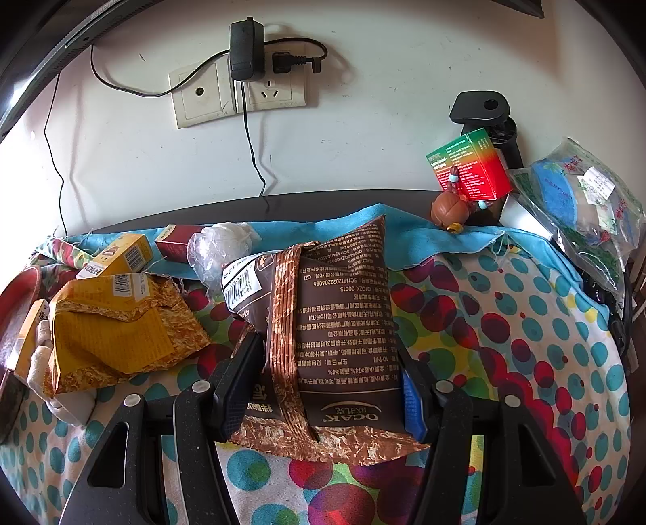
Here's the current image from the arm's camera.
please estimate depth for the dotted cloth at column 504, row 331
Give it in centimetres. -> about 14.9 cm
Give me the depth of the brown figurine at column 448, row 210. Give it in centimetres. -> about 22.5 cm
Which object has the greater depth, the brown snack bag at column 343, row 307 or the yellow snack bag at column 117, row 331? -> the yellow snack bag
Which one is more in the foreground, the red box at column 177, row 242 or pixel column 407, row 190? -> the red box at column 177, row 242
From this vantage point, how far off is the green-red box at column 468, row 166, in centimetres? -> about 21.2 cm
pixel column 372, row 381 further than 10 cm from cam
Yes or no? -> no
